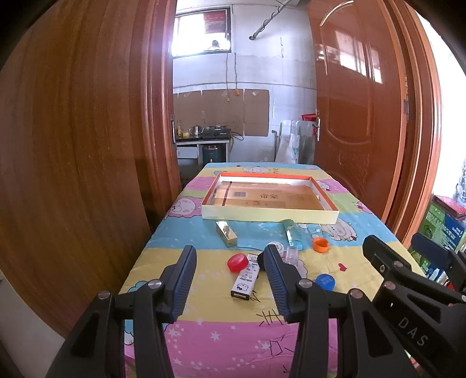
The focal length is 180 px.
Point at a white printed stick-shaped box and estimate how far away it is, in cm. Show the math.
Location: (246, 279)
Edges: (238, 273), (256, 279)
Apparent size = √((256 - 238)² + (279 - 273)²) = 19 px
True size ≈ 2.5 cm
Distance = focal length × true size / apparent size = 180 × 2.5 / 19 = 23.7 cm
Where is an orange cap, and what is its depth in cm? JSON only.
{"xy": [320, 245], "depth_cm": 28.8}
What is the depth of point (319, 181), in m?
0.603
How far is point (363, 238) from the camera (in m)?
0.294
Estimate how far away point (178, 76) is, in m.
1.944
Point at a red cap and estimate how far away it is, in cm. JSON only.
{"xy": [237, 262], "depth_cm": 24.3}
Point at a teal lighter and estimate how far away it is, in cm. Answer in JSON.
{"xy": [292, 234], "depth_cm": 31.1}
